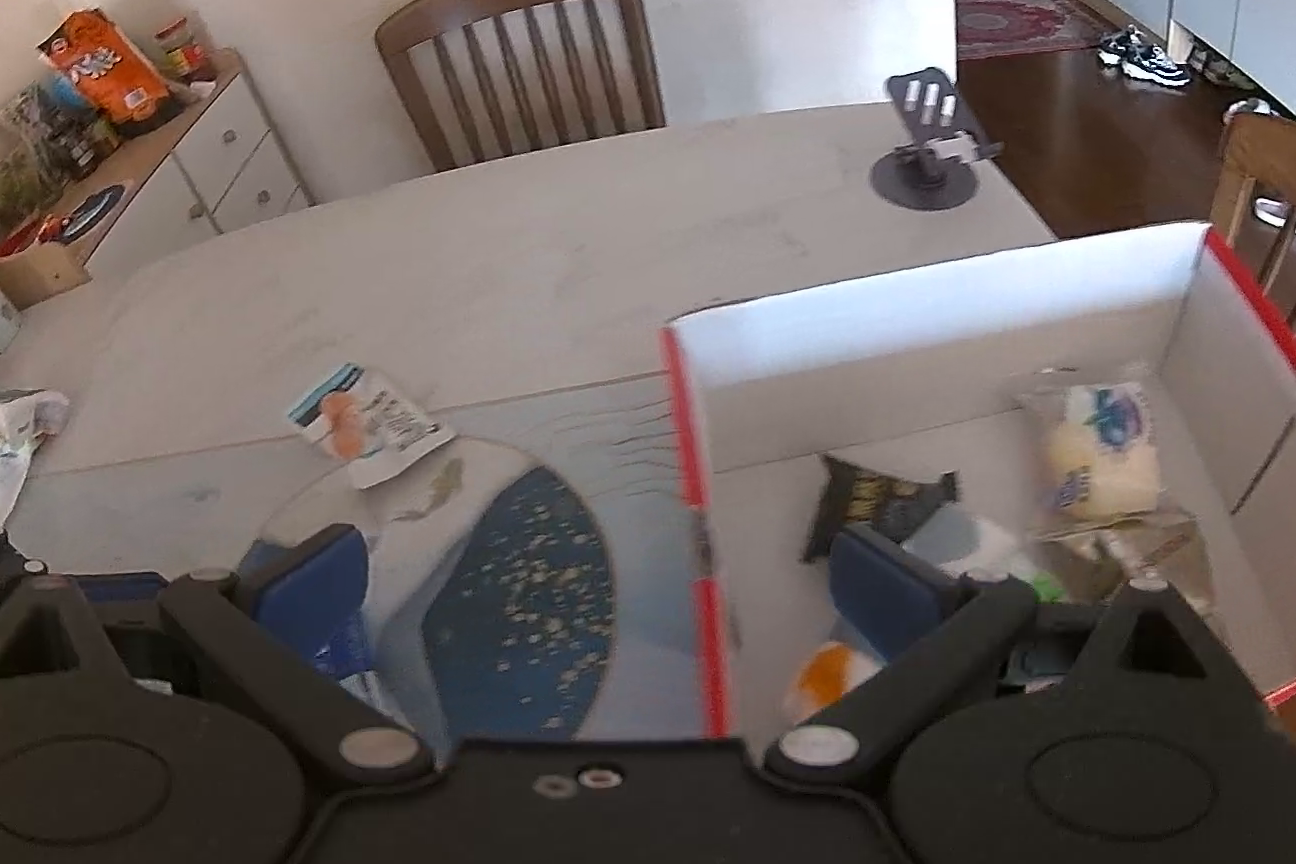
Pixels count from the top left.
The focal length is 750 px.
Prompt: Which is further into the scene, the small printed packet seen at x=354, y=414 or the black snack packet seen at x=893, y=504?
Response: small printed packet

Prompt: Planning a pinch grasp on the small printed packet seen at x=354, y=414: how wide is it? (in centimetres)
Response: 5.9

